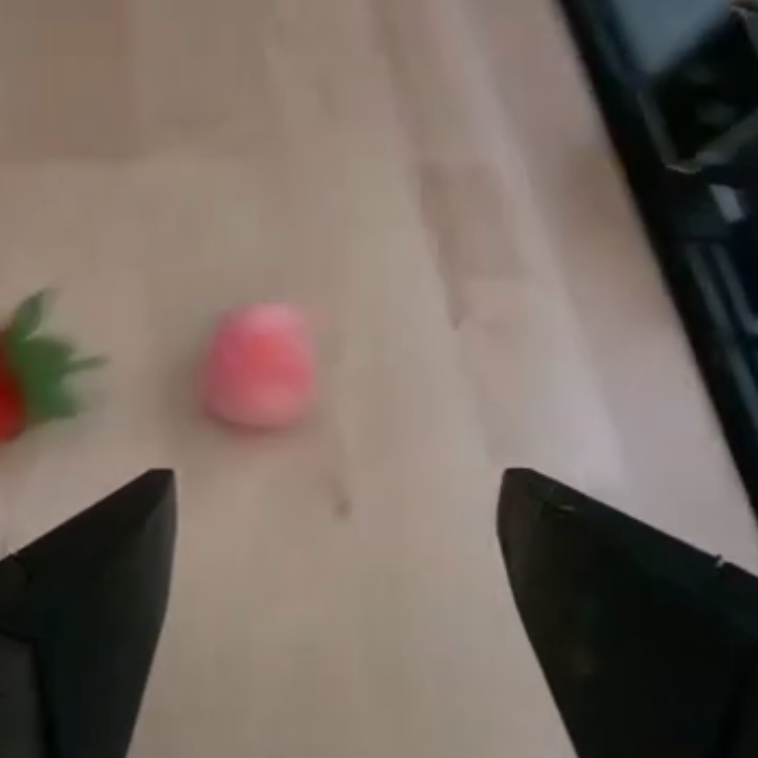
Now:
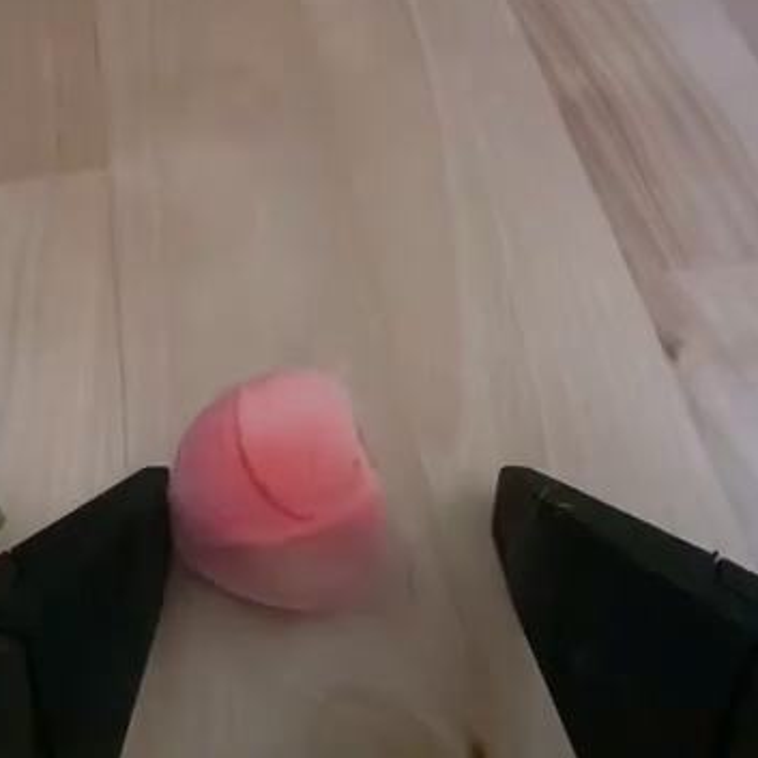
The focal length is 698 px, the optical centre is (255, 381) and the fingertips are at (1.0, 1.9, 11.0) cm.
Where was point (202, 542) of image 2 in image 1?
[212, 391]
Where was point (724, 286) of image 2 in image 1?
[488, 291]
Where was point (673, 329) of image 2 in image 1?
[459, 311]
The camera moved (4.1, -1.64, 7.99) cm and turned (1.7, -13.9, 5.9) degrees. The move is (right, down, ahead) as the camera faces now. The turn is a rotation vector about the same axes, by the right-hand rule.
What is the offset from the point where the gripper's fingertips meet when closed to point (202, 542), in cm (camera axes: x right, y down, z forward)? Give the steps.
In image 1: (212, 391)
Lens distortion: small
Corrected for the turn = (212, 391) rotated by (-1.7, 13.9, -5.9) degrees = (385, 408)
Shift in x = 385 - 202 = 183 px
Pixels from centre = 385 - 255 = 130 px
Depth = (focal length · move right - pixels from centre · move ahead) / shift = (698 · 4.1 - 130 · 7.99) / 183 = (2861.8 - 1038.7) / 183 = 1823.1 / 183 = 10.0 cm
Right of the camera = (x - centre x) · depth / focal length = (202 - 255) · 10.0 / 698 = -0.8 cm
Down from the camera = (y - centre y) · depth / focal length = (542 - 381) · 10.0 / 698 = 2.3 cm
From the fingertips = (right, down, depth) - fingertips = (-0.8, 2.3, 10.0) - (1.0, 1.9, 11.0) = (-1.8, 0.4, -1.0) cm
Is that point where the fingertips would close? yes
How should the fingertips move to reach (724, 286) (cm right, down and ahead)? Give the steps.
In image 1: (488, 291)
Lens distortion: small, but the shift is too small to rely on once the turn is undone
Depth ≈ 12.5 cm
Right of the camera = (x - centre x) · depth / focal length = (724 - 255) · 12.5 / 698 = 8.4 cm
Down from the camera = (y - centre y) · depth / focal length = (286 - 381) · 12.5 / 698 = -1.7 cm
From the fingertips = (right, down, depth) - fingertips = (8.4, -1.7, 12.5) - (1.0, 1.9, 11.0) = (7.4, -3.6, 1.5) cm
Is that point where the fingertips would close? no
